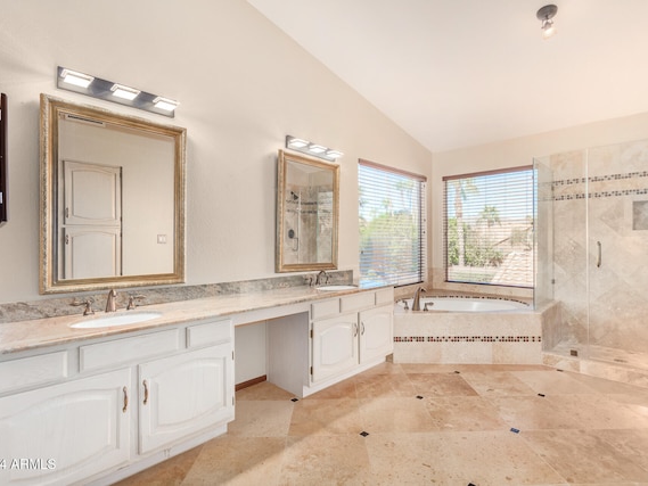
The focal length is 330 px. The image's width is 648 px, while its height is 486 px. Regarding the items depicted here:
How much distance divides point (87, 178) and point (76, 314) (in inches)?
30.6

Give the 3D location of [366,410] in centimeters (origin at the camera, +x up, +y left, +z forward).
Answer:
(-119, -30, 236)

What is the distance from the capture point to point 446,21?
2513 millimetres

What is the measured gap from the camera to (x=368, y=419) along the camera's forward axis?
7.35 feet

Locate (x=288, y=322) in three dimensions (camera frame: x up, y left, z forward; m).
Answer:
(-0.64, 0.28, 2.69)

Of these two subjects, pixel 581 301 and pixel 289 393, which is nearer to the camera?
pixel 289 393

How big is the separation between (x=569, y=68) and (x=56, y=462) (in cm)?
435

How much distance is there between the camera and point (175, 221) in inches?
91.7

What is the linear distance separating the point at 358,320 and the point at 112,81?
241cm

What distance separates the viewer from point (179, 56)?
7.74 feet

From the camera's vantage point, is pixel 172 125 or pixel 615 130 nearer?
pixel 172 125

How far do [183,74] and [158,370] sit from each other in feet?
6.36

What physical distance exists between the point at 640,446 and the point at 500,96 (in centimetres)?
308

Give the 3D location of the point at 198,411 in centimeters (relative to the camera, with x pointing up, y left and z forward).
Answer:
(-94, 70, 190)

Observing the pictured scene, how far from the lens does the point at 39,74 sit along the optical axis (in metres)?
1.85

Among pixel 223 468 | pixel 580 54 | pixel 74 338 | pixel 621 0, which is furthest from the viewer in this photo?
pixel 580 54

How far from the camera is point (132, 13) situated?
2149 mm

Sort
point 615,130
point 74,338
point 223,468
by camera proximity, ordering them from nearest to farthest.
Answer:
point 74,338, point 223,468, point 615,130

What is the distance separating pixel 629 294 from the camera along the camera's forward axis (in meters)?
3.32

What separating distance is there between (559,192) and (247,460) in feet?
13.4

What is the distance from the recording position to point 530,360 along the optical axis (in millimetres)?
3113

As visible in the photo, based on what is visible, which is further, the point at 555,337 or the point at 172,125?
the point at 555,337

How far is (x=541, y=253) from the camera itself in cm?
362
